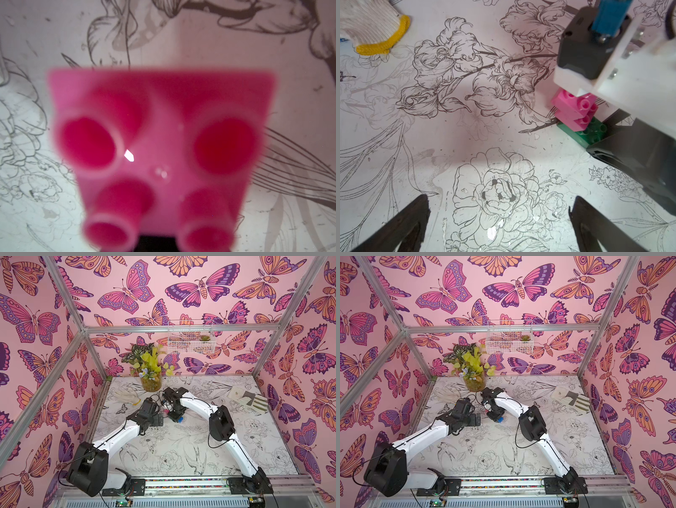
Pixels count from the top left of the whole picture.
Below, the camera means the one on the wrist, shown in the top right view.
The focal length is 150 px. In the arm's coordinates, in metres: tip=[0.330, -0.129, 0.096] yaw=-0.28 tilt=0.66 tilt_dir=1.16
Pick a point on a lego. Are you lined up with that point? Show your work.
Lego: at (578, 116)
Where the gripper would land if lowered vertically: (494, 178)
Gap right in the image ≈ 0.080 m
Gap up in the image ≈ 0.062 m
Image right, in the arm's axes = (cos(yaw), sin(yaw)) = (cos(-0.28), sin(-0.28)) = (0.961, -0.276)
Image up, in the arm's axes = (-sin(yaw), cos(yaw)) = (0.276, 0.961)
Move = gap right × image right + gap up × image up = 0.080 × (0.961, -0.276) + 0.062 × (0.276, 0.961) = (0.094, 0.038) m
Goal = tip + move = (0.330, -0.129) + (0.094, 0.038) = (0.424, -0.091) m
Distance to move = √(0.094² + 0.038²) = 0.101 m
Lined up (within 0.02 m)? 0.101 ≥ 0.02, so no
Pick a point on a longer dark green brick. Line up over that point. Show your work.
Longer dark green brick: at (590, 132)
Where the gripper would land if lowered vertically: (494, 178)
Gap right in the image ≈ 0.112 m
Gap up in the image ≈ 0.050 m
Image right, in the arm's axes = (cos(yaw), sin(yaw)) = (cos(-0.28), sin(-0.28)) = (0.961, -0.276)
Image up, in the arm's axes = (-sin(yaw), cos(yaw)) = (0.276, 0.961)
Move = gap right × image right + gap up × image up = 0.112 × (0.961, -0.276) + 0.050 × (0.276, 0.961) = (0.121, 0.017) m
Goal = tip + move = (0.330, -0.129) + (0.121, 0.017) = (0.451, -0.112) m
Distance to move = √(0.121² + 0.017²) = 0.122 m
Lined up before the move (within 0.02 m)? 0.122 ≥ 0.02, so no
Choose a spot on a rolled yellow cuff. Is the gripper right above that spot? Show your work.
Rolled yellow cuff: at (386, 43)
Where the gripper would land if lowered vertically: (494, 178)
Gap right in the image ≈ -0.135 m
Gap up in the image ≈ 0.156 m
Image right, in the arm's axes = (cos(yaw), sin(yaw)) = (cos(-0.28), sin(-0.28)) = (0.961, -0.276)
Image up, in the arm's axes = (-sin(yaw), cos(yaw)) = (0.276, 0.961)
Move = gap right × image right + gap up × image up = -0.135 × (0.961, -0.276) + 0.156 × (0.276, 0.961) = (-0.087, 0.187) m
Goal = tip + move = (0.330, -0.129) + (-0.087, 0.187) = (0.243, 0.058) m
Distance to move = √((-0.087)² + 0.187²) = 0.206 m
Lined up (within 0.02 m)? 0.206 ≥ 0.02, so no
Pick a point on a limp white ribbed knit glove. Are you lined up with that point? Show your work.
Limp white ribbed knit glove: at (356, 19)
Where the gripper would land if lowered vertically: (494, 178)
Gap right in the image ≈ -0.175 m
Gap up in the image ≈ 0.186 m
Image right, in the arm's axes = (cos(yaw), sin(yaw)) = (cos(-0.28), sin(-0.28)) = (0.961, -0.276)
Image up, in the arm's axes = (-sin(yaw), cos(yaw)) = (0.276, 0.961)
Move = gap right × image right + gap up × image up = -0.175 × (0.961, -0.276) + 0.186 × (0.276, 0.961) = (-0.117, 0.227) m
Goal = tip + move = (0.330, -0.129) + (-0.117, 0.227) = (0.213, 0.098) m
Distance to move = √((-0.117)² + 0.227²) = 0.255 m
Lined up (within 0.02 m)? 0.255 ≥ 0.02, so no
